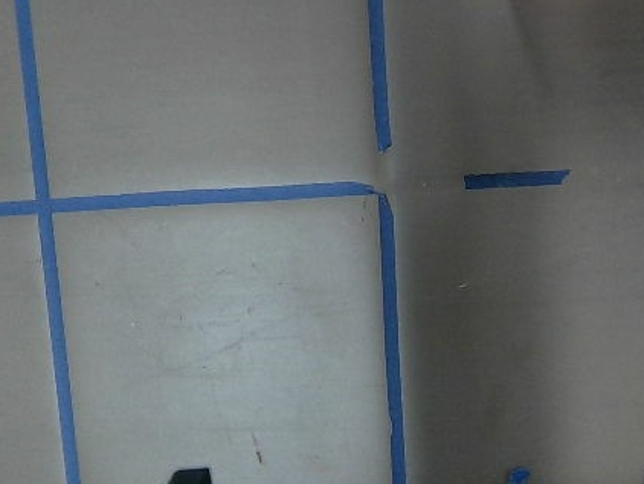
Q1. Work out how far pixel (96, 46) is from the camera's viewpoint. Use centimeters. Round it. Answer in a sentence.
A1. The depth of pixel (96, 46) is 49 centimeters.

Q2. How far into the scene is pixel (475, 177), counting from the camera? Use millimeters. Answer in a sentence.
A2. From the lens, pixel (475, 177) is about 490 millimeters away.

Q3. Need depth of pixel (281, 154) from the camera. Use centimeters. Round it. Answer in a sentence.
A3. Pixel (281, 154) lies at roughly 50 centimeters from the camera.

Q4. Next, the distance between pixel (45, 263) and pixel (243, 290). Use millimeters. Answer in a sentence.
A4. Pixel (45, 263) and pixel (243, 290) are 142 millimeters apart.

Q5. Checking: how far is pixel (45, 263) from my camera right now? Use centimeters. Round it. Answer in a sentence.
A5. Pixel (45, 263) has a depth from the camera of 52 centimeters.

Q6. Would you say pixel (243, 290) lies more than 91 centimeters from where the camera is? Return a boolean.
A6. false

